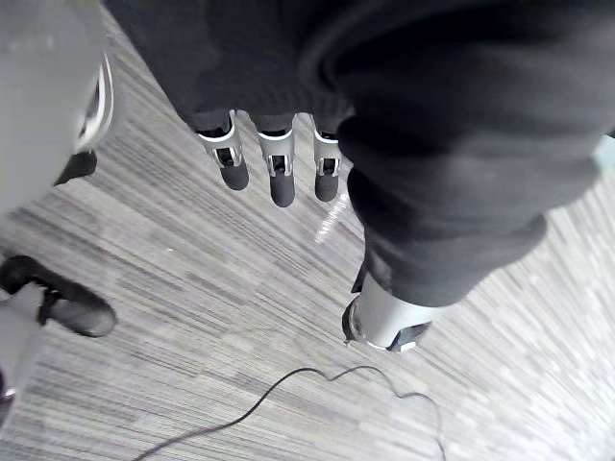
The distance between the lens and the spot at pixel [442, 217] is 6.0 cm.
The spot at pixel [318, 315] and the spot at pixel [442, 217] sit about 66.6 cm from each other.
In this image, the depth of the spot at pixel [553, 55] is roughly 3.6 cm.
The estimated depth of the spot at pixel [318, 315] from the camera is 69.8 cm.
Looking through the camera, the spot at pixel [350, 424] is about 80.3 cm away.
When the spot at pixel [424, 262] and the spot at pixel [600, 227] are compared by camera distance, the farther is the spot at pixel [600, 227].
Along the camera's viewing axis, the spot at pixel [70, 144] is 16.4 cm out.
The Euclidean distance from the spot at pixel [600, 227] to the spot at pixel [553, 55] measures 176.9 cm.
